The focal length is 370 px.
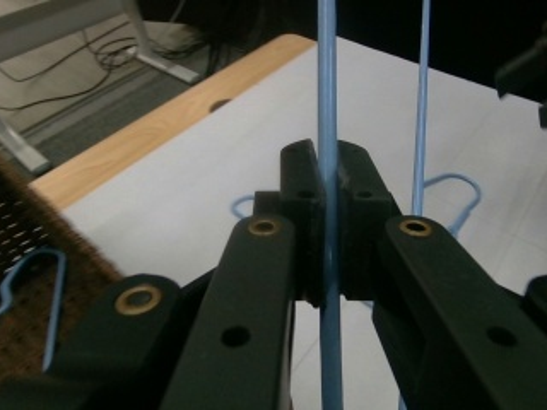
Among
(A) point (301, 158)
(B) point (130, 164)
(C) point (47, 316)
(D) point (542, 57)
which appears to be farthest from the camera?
(B) point (130, 164)

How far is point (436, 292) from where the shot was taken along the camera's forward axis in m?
0.06

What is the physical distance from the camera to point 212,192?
41.5cm

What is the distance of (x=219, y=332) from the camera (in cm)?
5.4

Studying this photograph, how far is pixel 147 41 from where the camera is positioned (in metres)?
1.96

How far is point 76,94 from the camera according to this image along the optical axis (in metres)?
1.83

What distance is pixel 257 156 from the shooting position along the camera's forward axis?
1.475 feet

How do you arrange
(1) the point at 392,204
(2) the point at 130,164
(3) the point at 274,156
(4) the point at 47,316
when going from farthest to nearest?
1. (2) the point at 130,164
2. (3) the point at 274,156
3. (4) the point at 47,316
4. (1) the point at 392,204

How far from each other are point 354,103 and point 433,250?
0.47m

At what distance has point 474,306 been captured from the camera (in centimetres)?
5.6

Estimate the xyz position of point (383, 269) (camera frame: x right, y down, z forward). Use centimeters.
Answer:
(2.5, 1.4, 8.2)

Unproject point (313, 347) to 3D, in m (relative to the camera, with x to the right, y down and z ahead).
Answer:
(0.032, 0.114, 0.295)

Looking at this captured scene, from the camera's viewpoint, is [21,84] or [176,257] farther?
[21,84]

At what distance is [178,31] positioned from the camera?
87.27 inches

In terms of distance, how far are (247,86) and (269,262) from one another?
56.5 centimetres

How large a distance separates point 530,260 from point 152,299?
14.81 inches

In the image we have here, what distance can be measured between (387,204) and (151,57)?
2.15 m

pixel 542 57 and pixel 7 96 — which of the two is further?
pixel 7 96

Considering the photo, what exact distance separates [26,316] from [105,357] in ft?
1.12

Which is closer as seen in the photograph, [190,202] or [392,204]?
[392,204]

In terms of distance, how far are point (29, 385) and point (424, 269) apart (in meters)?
0.06

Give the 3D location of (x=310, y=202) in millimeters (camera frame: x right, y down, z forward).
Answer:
(9, -1, 86)

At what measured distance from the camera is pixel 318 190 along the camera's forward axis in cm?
9.1
